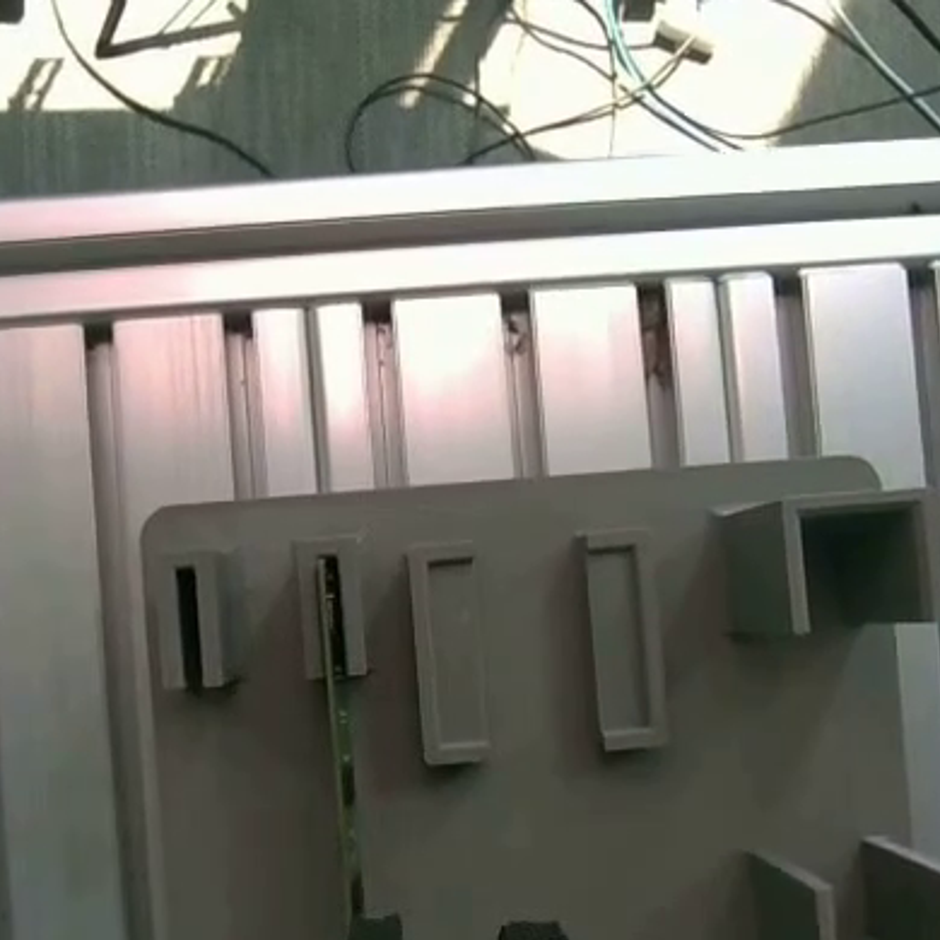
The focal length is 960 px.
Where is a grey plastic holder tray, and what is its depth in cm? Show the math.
Location: (623, 697)
Endpoints: (163, 840), (904, 784)
Size in the image = √((904 − 163)² + (840 − 784)²) = 743 px
Real size ≈ 20.5 cm
Distance from the camera = focal length × real size ÷ size in the image = 960 × 20.5 ÷ 743 = 26.5 cm
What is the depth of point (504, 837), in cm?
26.0
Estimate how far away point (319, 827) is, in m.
0.259
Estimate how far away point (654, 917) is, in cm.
26.0
